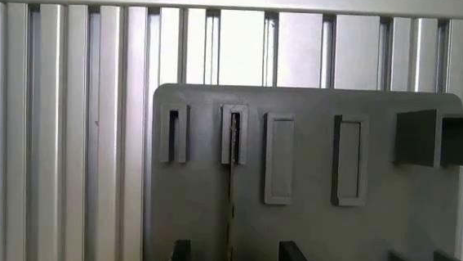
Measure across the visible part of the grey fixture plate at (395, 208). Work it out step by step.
Real span ≈ 20.7 cm
Edge pixels: (151, 206), (456, 218)
Apparent span = √((456 - 151)² + (218 - 206)²) = 305 px
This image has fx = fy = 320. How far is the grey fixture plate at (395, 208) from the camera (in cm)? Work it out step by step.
Distance from the camera = focal length · real span / apparent span = 320 · 20.7 / 305 = 21.7 cm
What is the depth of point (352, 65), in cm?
21.8
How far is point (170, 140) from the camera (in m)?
0.20
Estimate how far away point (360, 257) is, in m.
0.21
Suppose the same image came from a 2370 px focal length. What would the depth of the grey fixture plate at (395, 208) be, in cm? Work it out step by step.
Distance from the camera = focal length · real span / apparent span = 2370 · 20.7 / 305 = 160.8 cm
